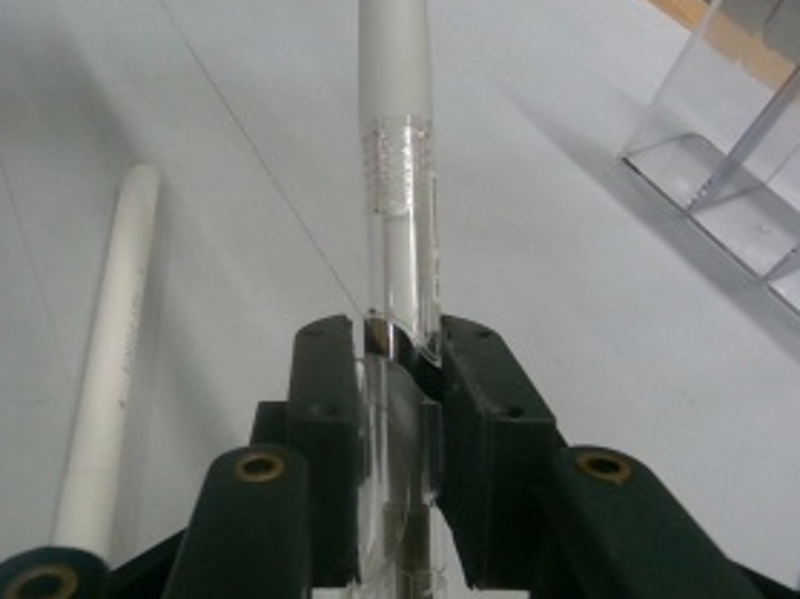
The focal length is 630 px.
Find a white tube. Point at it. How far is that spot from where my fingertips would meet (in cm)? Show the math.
Where the fingertips would meet: pixel (386, 370), depth ≈ 11.2 cm
White tube: pixel (90, 471), depth ≈ 15.2 cm
Ahead = object depth − fingertip depth = 15.2 − 11.2 = 4.0 cm
Right of the fingertips ≈ -6.9 cm
Down from the fingertips ≈ 2.7 cm
Straight-line distance = √(ahead² + right² + down²) = √(4.0² + (-6.9)² + 2.7²) = 8.4 cm
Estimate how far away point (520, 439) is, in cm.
6.8
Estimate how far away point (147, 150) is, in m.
0.243
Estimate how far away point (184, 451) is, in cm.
17.1
